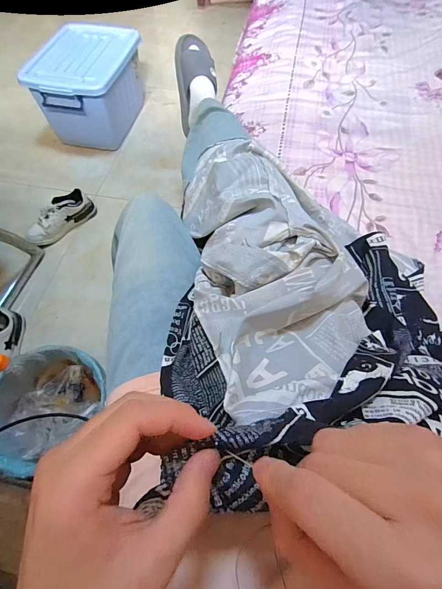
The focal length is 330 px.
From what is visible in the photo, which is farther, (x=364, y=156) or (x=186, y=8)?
(x=186, y=8)

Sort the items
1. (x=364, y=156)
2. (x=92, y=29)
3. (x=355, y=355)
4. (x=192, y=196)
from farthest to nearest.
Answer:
(x=92, y=29) > (x=364, y=156) > (x=192, y=196) > (x=355, y=355)

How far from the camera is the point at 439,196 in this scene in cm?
71.2

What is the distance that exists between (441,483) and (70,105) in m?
1.508

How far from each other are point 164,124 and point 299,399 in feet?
5.019

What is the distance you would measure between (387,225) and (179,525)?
673 mm

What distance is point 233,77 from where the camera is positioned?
0.986m

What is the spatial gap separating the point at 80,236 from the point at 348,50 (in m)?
1.093

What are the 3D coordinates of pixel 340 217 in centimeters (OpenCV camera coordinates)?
(24.8, -16.1, 67.9)

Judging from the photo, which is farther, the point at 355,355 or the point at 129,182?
the point at 129,182

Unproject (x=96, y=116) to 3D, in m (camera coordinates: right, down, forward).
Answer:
(-0.486, -0.696, 1.275)

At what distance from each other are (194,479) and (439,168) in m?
0.877

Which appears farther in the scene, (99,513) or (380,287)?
(380,287)

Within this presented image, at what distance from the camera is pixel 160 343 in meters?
0.401

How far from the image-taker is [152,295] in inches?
17.35

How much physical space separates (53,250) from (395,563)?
4.262 ft

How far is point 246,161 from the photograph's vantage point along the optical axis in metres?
0.578

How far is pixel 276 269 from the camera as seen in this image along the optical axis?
1.452 ft

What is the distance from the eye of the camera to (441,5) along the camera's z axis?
1.112 meters

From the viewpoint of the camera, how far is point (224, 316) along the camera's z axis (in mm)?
396

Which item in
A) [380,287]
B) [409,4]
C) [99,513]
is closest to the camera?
[99,513]

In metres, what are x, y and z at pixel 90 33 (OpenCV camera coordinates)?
(-0.524, -1.050, 1.312)

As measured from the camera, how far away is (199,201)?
0.655 metres
